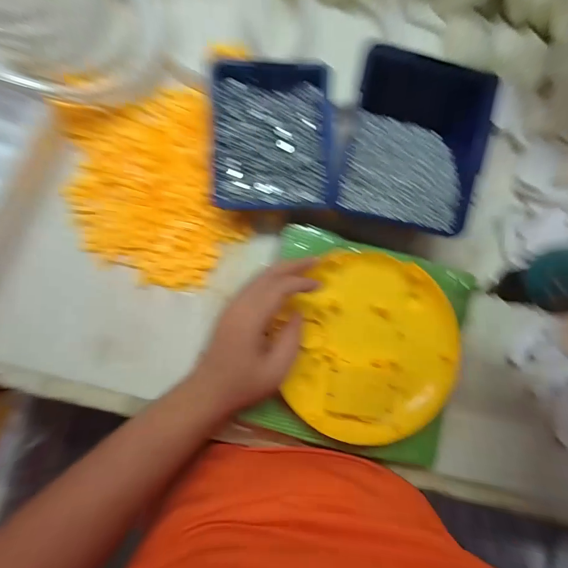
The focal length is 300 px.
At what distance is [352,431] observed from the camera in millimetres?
297

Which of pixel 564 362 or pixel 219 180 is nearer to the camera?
pixel 219 180

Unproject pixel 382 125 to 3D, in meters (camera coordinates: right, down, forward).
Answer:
(0.111, -0.179, 0.340)

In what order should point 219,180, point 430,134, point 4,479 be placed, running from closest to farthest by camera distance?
point 219,180 → point 430,134 → point 4,479

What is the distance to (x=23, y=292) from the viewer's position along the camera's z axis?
308mm

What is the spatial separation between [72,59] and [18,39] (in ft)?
0.151

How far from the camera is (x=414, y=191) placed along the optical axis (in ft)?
1.016

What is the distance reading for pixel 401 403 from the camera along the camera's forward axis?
0.304 meters

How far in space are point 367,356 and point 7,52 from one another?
1.538 ft

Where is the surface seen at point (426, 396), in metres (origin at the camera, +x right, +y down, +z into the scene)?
(0.143, 0.113, 0.303)

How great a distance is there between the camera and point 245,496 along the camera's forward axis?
10.64 inches

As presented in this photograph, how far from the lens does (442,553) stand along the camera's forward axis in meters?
0.234

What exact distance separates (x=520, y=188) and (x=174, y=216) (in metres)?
0.417

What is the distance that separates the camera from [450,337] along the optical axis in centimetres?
30.5

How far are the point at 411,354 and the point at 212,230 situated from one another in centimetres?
24.7

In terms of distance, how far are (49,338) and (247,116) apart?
1.014 feet

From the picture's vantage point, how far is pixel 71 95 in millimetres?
299

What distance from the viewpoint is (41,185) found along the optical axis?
0.999 ft

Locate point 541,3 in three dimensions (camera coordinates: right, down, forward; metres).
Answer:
(0.292, -0.318, 0.342)

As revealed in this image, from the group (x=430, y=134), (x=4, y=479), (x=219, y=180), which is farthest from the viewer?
(x=4, y=479)

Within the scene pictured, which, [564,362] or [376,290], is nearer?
[376,290]

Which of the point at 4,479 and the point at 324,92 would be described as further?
the point at 4,479

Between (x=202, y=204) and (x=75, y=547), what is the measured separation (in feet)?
1.035
